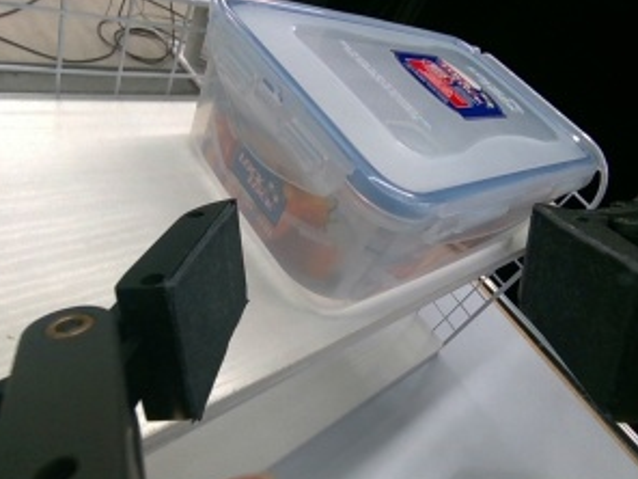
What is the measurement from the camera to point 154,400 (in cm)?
8.0

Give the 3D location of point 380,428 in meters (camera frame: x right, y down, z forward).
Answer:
(0.053, 0.162, 0.395)

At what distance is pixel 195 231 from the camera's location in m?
0.091

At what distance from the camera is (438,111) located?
0.195 metres

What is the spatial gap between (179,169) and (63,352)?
160 millimetres

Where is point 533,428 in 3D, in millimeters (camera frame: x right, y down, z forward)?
(223, 196, 466)

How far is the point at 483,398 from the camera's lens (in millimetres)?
467

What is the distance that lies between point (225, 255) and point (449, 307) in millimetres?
479

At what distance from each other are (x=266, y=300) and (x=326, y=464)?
23.5 cm

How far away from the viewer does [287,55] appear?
0.555 feet

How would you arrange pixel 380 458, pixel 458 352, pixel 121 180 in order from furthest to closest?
pixel 458 352, pixel 380 458, pixel 121 180

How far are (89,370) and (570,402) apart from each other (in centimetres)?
58.1

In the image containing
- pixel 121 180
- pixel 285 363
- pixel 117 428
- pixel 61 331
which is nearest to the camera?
pixel 117 428

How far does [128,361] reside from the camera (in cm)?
7.1

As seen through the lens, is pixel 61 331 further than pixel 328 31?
No

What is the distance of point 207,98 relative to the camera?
19.7 cm

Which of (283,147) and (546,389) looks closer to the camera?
(283,147)

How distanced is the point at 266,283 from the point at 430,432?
304 millimetres

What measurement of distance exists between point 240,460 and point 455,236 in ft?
0.745

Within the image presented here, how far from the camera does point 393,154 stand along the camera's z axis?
0.510 feet

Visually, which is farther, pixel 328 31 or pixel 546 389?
pixel 546 389

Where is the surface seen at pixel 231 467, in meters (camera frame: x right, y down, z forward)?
(-0.058, 0.152, 0.314)

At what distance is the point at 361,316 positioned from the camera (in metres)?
0.192
